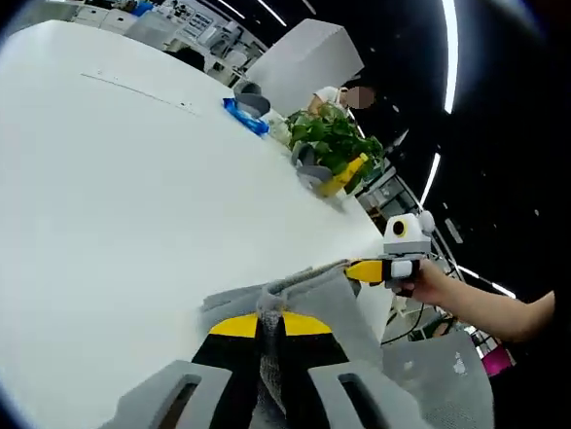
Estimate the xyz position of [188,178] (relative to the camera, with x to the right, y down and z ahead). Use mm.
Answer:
(-115, -43, 222)

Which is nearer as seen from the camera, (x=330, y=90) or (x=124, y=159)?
(x=124, y=159)

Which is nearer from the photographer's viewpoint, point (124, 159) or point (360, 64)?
point (124, 159)

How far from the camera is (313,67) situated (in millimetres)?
2707

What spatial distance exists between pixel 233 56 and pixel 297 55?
1012mm

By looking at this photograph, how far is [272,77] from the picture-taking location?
9.073ft

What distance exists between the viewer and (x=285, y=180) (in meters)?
0.502

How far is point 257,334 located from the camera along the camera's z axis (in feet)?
0.271

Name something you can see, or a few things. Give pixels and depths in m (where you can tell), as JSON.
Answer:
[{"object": "grey towel", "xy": [317, 297]}, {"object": "potted green plant", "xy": [329, 136], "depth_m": 0.660}, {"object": "white table", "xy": [110, 197], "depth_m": 0.123}, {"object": "blue wrapper", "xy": [244, 118], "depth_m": 0.567}]

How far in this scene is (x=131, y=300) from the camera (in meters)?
0.095

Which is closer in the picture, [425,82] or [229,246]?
[229,246]

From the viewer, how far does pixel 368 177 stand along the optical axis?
767 mm

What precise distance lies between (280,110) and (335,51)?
1.470 m

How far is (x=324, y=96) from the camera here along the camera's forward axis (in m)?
1.464

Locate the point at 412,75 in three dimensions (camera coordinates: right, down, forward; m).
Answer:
(2.036, -2.204, 2.218)

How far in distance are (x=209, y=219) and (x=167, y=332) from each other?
0.129 m

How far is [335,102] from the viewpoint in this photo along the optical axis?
58.56 inches
